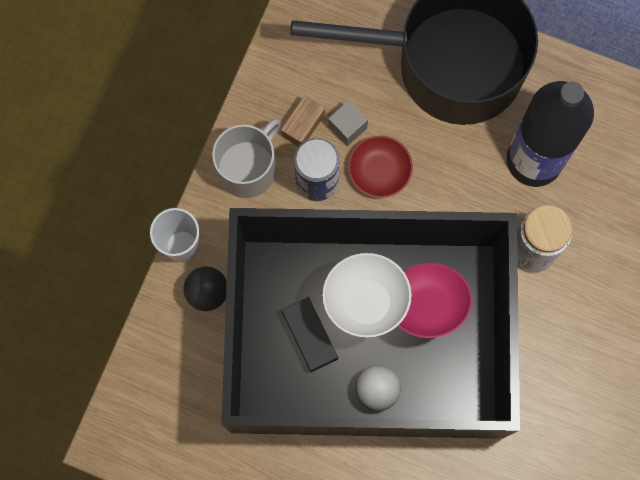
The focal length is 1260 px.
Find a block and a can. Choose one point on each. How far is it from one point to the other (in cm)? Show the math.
Block: pixel (303, 121), depth ≈ 192.7 cm
Can: pixel (316, 169), depth ≈ 182.0 cm
Gap across the image ≈ 8.2 cm
Depth gap = 192.7 − 182.0 = 10.7 cm
Distance = √(gap across the image² + depth gap²) = √(8.2² + 10.7²) = 13.5 cm
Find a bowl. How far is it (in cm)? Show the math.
Position in the image: (367, 295)
Opposite edges: (323, 295), (410, 295)
Apparent size = 410 − 323 = 87 px
Actual size ≈ 12.3 cm
Distance from the camera = focal length × actual size ÷ apparent size = 1260 × 12.3 ÷ 87 = 178.1 cm
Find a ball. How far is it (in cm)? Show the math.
Position in the image: (378, 388)
Opposite edges: (355, 388), (400, 388)
Apparent size = 400 − 355 = 45 px
Actual size ≈ 6.5 cm
Distance from the camera = focal length × actual size ÷ apparent size = 1260 × 6.5 ÷ 45 = 182.0 cm
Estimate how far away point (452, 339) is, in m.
1.884
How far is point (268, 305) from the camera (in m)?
1.898
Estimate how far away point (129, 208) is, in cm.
290.1
